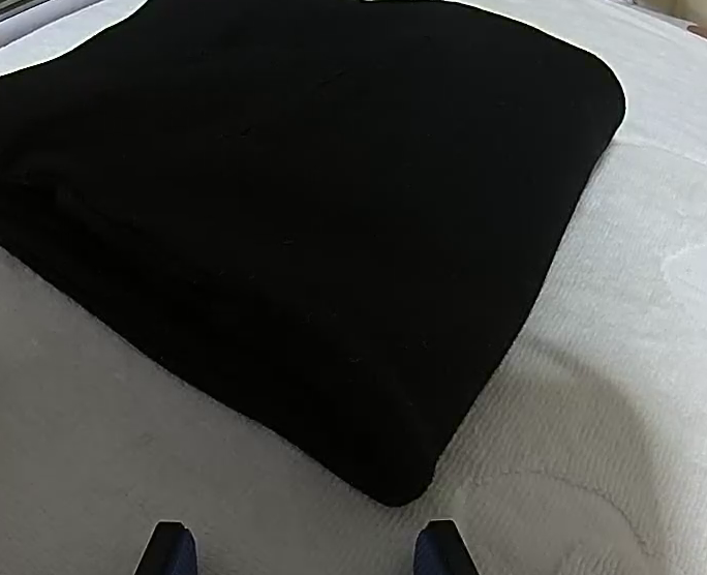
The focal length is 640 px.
lens-to-spot at pixel <545, 52> distance ... 8.8 inches
the spot at pixel <88, 107> vs the spot at pixel <661, 91> farther ... The spot at pixel <661, 91>
the spot at pixel <294, 290> depth (from camera) ... 4.9 inches
the spot at pixel <31, 356> observed depth ... 6.1 inches
the spot at pixel <252, 428> depth (from camera) ... 5.5 inches
the spot at pixel <366, 510> z distance from camera ... 5.0 inches
